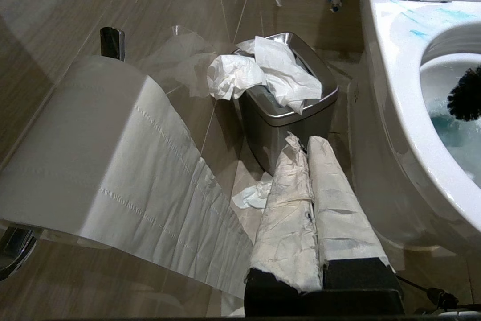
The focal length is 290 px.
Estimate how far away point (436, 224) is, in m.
0.414
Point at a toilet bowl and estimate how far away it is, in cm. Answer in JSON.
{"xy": [458, 181], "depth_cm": 35.5}
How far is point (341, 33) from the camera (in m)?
0.997
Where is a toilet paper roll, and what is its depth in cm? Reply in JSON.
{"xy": [106, 179], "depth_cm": 15.2}
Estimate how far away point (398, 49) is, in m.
0.469
